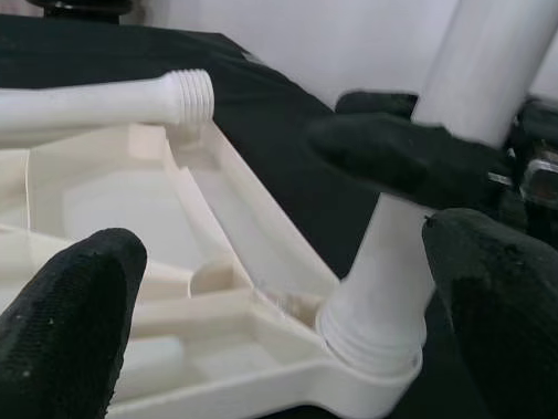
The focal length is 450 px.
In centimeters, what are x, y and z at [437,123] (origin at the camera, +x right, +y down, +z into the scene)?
(6.1, -3.4, 17.7)

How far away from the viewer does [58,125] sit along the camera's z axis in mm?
354

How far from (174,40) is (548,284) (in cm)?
84.2

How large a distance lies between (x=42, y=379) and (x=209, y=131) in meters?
0.37

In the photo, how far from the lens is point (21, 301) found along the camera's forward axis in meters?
0.07

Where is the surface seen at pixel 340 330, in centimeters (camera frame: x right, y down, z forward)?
(3.0, 6.0, 22.9)

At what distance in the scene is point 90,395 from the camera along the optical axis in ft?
0.23

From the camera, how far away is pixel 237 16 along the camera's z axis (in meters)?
0.85

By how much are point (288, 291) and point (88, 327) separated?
20.1 centimetres

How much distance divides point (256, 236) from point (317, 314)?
0.301 ft

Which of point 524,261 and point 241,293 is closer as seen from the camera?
point 524,261

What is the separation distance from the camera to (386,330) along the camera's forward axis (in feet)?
0.73

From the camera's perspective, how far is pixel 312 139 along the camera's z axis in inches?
5.95

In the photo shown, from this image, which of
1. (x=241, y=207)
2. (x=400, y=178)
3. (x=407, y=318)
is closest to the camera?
(x=400, y=178)

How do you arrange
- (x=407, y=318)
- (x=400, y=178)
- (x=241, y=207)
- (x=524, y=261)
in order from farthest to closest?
(x=241, y=207)
(x=407, y=318)
(x=400, y=178)
(x=524, y=261)

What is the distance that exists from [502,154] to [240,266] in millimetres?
156

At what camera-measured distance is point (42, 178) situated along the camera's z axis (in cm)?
32.5

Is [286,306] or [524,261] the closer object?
[524,261]

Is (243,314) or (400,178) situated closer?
(400,178)

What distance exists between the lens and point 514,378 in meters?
0.07

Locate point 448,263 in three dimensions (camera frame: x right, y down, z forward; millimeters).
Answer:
(33, 11, 91)

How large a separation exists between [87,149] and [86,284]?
0.33m

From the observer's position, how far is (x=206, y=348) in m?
0.23
